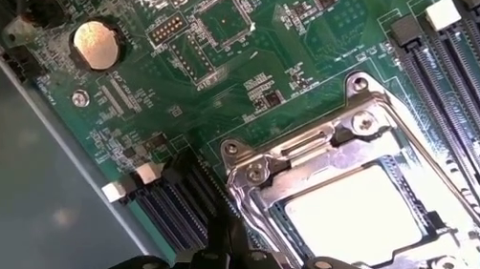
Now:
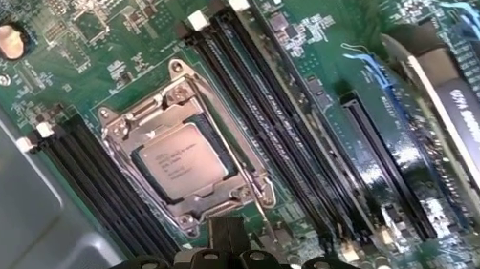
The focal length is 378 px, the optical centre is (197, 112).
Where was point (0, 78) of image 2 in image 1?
[75, 97]
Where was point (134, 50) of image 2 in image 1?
[291, 58]
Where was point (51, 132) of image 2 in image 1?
[156, 176]
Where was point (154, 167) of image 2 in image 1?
[305, 226]
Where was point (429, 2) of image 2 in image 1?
out of view
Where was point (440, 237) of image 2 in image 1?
out of view
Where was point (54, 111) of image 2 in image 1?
[153, 143]
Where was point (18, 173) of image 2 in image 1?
[101, 230]
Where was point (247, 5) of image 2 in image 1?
out of view
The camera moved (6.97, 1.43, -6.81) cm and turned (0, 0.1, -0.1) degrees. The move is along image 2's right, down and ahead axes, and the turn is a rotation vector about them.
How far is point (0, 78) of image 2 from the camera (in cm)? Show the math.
Match in image 1: (75, 97)
Lens distortion: small
With the camera's turn undone = (75, 97) rotated by (0, -0.1, 0.1) degrees = (74, 97)
Shift in x = 74 - 0 = 74 px
Pixels from centre = 74 - 197 = -123 px
Depth = (focal length × move right - pixels from centre × move ahead) / shift = (378 × 6.97 - (-123) × (-6.81)) / 74 = (2634.66 - 837.63) / 74 = 1797.03 / 74 = 24.3 cm
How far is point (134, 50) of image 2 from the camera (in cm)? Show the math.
Match in image 1: (291, 58)
Lens distortion: small
With the camera's turn undone = (291, 58) rotated by (0, -0.1, 0.1) degrees = (290, 58)
Shift in x = 290 - 134 = 156 px
Pixels from centre = 290 - 197 = 93 px
Depth = (focal length × move right - pixels from centre × move ahead) / shift = (378 × 6.97 - 93 × (-6.81)) / 156 = (2634.66 - (-633.33)) / 156 = 3267.99 / 156 = 20.9 cm
